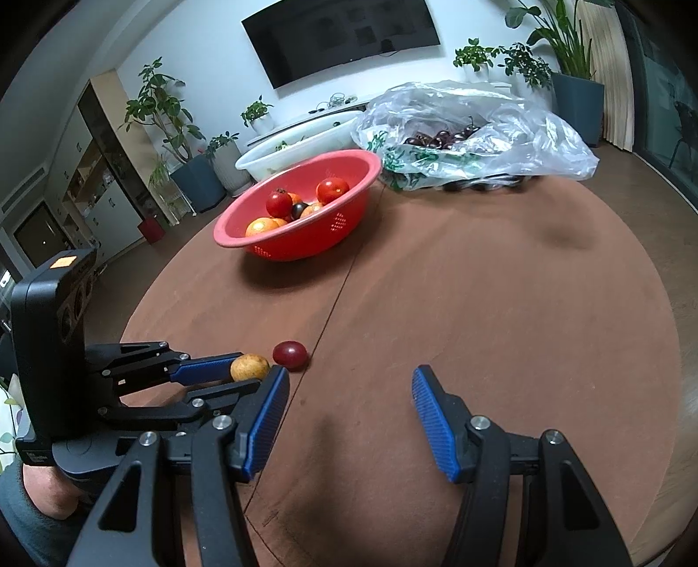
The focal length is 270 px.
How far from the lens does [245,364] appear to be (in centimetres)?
16.3

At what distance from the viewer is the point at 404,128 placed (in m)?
0.318

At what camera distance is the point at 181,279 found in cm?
35.3

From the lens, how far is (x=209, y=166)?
206.1 cm

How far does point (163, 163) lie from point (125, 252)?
6.092 ft

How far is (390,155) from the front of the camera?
279mm

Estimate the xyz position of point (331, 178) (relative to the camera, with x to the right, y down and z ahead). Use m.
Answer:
(-0.018, -0.108, 0.260)

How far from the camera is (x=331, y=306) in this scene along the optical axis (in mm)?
211

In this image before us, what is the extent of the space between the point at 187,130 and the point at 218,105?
386mm

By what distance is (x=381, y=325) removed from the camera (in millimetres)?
182

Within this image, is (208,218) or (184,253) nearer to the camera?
(184,253)

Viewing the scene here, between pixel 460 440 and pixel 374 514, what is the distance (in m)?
0.076

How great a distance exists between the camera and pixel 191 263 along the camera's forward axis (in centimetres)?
38.0

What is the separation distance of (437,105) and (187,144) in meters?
2.589

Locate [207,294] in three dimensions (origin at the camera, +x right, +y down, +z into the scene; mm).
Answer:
(-171, 11, 292)

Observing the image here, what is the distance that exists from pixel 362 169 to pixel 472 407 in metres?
0.257

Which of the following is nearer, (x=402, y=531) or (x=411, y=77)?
(x=402, y=531)

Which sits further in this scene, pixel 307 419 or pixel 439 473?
pixel 307 419

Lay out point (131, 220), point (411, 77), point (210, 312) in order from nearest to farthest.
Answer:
point (210, 312), point (411, 77), point (131, 220)

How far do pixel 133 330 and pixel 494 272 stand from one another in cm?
46.9

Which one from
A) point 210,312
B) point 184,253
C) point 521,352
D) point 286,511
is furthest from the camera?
point 184,253

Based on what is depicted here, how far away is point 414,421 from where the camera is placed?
0.419 ft

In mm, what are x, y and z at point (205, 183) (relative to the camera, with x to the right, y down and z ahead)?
(-1323, -958, 2127)
